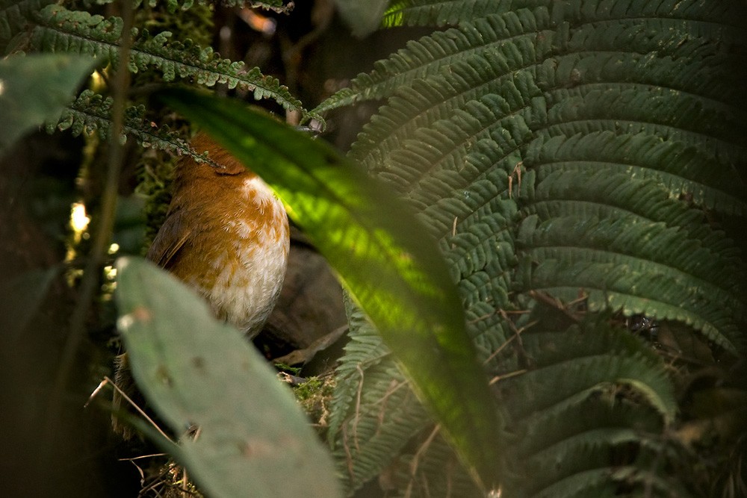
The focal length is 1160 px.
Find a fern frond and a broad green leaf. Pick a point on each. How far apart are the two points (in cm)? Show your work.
Fern frond: pixel (155, 54), depth ≈ 65.4 cm
Broad green leaf: pixel (371, 263), depth ≈ 46.0 cm
Difference across the image ≈ 16.8 cm
Depth difference = 65.4 - 46.0 = 19.4 cm
Total distance = √(difference across the image² + depth difference²) = √(16.8² + 19.4²) = 25.7 cm
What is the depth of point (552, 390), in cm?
53.6
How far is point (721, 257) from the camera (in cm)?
55.5
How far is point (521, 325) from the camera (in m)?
0.573
